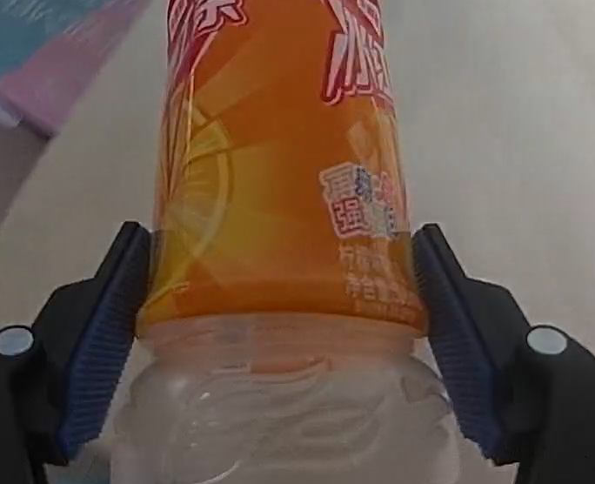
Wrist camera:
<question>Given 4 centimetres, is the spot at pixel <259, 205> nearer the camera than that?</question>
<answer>No</answer>
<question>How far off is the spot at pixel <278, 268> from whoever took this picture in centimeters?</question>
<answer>Around 9.5 centimetres</answer>
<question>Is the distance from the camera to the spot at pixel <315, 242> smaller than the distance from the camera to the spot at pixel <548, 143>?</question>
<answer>Yes</answer>
